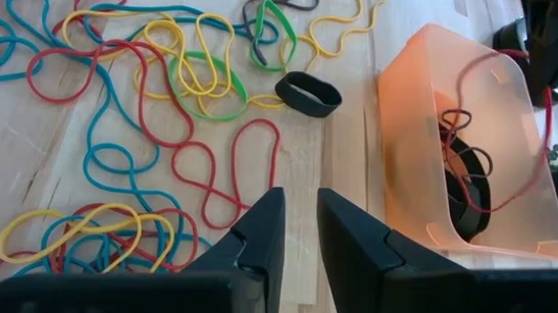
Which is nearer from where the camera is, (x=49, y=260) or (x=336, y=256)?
(x=336, y=256)

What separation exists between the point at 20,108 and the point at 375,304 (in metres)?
0.221

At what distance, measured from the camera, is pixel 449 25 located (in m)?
0.413

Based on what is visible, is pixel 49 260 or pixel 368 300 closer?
pixel 368 300

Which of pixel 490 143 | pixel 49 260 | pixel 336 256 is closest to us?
pixel 336 256

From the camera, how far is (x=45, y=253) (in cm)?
16.7

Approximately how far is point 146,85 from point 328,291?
7.58 inches

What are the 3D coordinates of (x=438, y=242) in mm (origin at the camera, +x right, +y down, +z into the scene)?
(108, 58, 226)

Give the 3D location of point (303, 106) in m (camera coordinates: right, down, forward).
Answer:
(0.020, -0.040, 0.266)

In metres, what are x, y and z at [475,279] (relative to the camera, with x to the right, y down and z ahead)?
(0.024, 0.015, 0.040)

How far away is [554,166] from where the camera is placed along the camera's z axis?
0.363 meters

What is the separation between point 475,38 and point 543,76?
247 millimetres

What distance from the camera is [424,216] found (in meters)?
0.234

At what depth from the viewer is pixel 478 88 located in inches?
13.32

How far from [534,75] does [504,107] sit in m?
0.106

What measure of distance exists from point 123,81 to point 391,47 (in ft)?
0.879

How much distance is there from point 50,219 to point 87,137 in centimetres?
5.2

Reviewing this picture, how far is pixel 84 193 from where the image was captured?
19.3 cm

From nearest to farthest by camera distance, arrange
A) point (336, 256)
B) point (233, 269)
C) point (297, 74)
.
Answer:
point (233, 269) → point (336, 256) → point (297, 74)

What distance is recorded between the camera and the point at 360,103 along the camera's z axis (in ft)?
1.006

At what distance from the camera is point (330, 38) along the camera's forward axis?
1.045ft

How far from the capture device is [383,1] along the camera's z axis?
1.218 feet

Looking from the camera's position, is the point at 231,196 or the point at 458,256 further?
the point at 458,256
